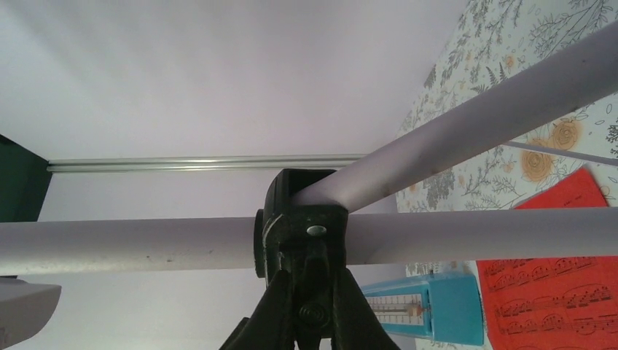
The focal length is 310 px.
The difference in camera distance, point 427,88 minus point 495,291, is 21.5 cm.
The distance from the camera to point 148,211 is 82.4 cm.
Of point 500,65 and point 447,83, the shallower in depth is point 500,65.
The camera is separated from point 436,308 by 42.8 cm.
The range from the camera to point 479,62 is 41.9 cm.
